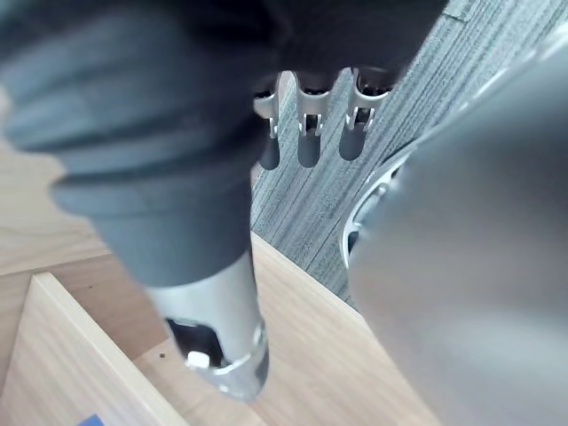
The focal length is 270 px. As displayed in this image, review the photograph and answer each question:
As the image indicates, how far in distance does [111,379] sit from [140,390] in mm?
32

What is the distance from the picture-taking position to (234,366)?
0.069 meters

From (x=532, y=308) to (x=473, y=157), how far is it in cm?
7.0

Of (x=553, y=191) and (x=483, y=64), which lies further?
(x=483, y=64)

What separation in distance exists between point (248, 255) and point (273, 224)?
61.0cm

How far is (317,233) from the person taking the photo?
634mm

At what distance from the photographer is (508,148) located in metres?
0.114

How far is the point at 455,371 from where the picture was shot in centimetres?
14.7

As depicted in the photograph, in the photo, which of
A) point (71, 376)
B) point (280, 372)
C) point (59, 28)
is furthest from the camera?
point (280, 372)

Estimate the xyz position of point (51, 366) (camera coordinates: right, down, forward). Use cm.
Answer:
(-25.0, 16.0, 29.9)

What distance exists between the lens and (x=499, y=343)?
121 mm

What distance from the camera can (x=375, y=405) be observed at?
0.554 meters

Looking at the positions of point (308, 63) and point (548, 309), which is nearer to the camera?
point (308, 63)

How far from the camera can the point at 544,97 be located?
0.103m

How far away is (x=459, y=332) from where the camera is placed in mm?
140

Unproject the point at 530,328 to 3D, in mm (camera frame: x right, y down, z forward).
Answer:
(105, 43, 109)

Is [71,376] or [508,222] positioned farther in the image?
[71,376]

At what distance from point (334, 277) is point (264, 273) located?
165mm

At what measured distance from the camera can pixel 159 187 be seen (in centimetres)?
4.6

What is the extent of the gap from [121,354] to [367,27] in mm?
336

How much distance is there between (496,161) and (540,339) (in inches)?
2.96

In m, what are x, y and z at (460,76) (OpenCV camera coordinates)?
(0.341, -0.271, 0.492)

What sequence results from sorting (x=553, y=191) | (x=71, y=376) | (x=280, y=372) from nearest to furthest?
(x=553, y=191) → (x=71, y=376) → (x=280, y=372)
